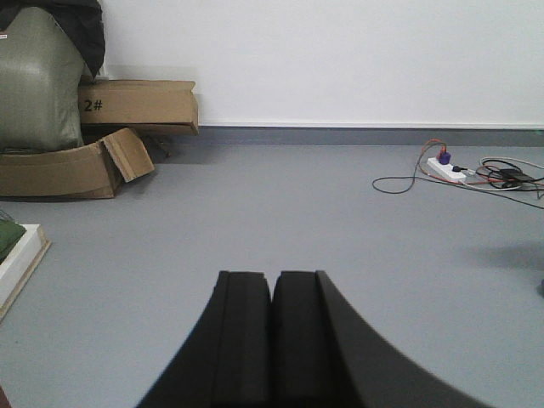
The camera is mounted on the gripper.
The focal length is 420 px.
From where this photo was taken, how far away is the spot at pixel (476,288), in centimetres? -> around 141 centimetres
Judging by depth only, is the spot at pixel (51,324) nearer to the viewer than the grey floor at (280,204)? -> yep
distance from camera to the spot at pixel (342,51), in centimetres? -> around 208 centimetres
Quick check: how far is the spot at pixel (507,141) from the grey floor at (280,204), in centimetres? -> around 140 centimetres
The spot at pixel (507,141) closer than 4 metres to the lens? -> yep
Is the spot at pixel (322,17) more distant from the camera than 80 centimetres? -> yep
